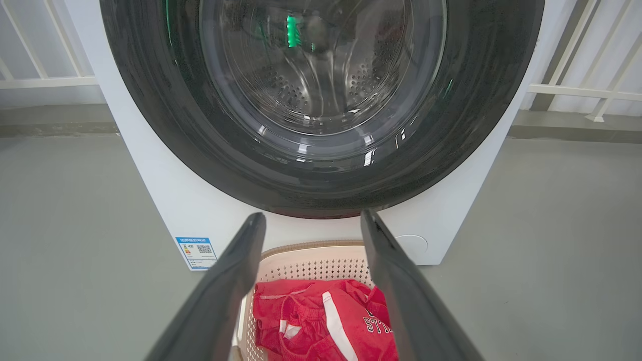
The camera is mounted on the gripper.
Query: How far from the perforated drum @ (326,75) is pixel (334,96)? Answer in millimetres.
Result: 30 millimetres.
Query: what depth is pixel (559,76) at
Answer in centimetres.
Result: 110.0 centimetres.
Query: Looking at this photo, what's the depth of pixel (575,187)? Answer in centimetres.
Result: 84.4 centimetres.
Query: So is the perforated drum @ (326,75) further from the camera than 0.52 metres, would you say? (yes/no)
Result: No.
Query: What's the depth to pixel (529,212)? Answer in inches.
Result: 28.7 inches.
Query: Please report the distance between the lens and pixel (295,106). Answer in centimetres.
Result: 34.5 centimetres.
